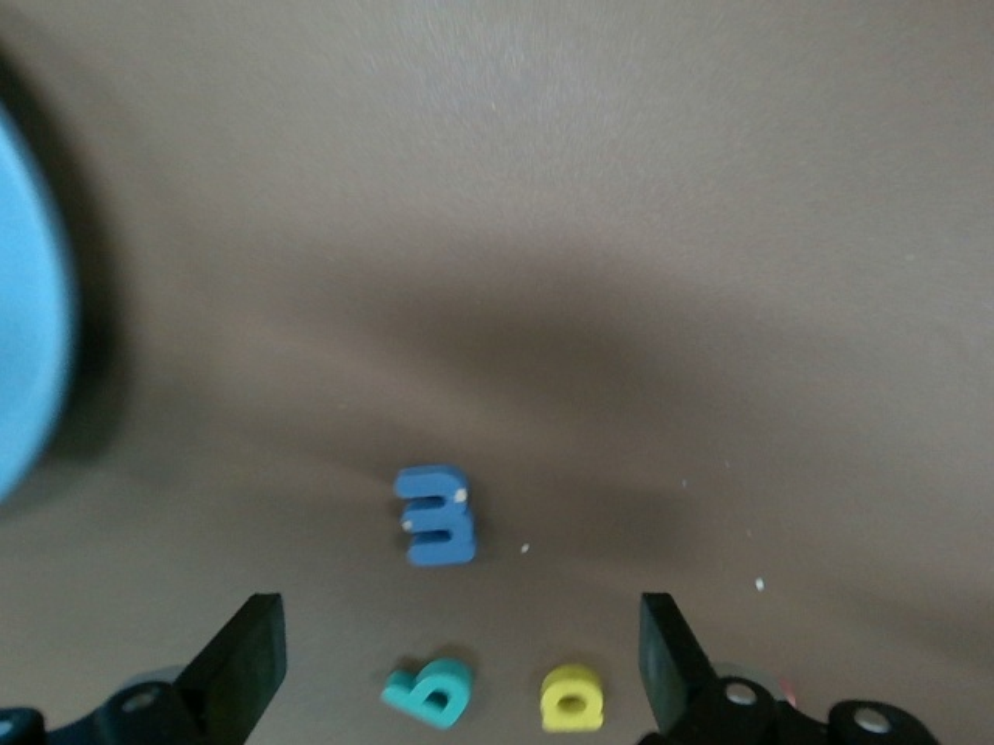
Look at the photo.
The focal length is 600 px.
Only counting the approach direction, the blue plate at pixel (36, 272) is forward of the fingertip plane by 2.5 cm.
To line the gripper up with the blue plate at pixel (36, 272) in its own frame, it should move 13.1 cm to the left and 9.3 cm up.
